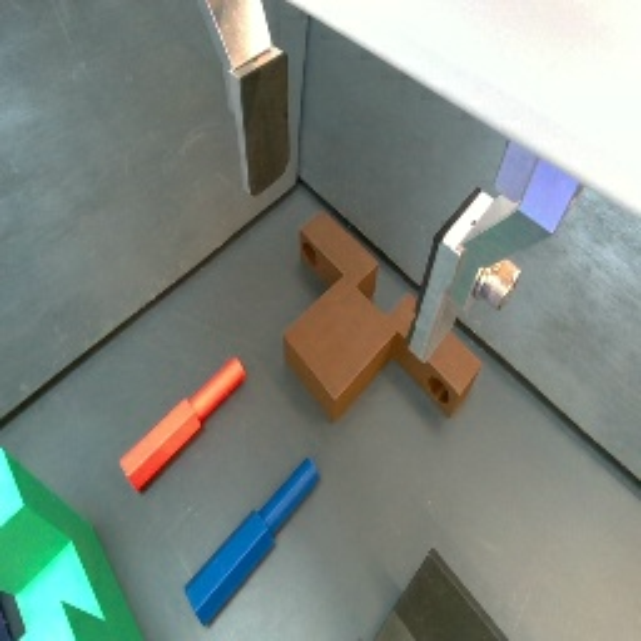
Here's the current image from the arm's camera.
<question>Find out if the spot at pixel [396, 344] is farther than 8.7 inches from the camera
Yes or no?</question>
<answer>yes</answer>
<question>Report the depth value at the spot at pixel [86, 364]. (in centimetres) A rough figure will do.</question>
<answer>33</answer>
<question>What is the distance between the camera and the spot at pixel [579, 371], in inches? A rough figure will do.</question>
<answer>12</answer>
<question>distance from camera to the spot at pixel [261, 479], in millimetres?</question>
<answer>286</answer>
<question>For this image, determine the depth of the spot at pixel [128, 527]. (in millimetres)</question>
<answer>270</answer>
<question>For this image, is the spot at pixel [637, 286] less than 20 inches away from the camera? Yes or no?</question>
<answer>yes</answer>
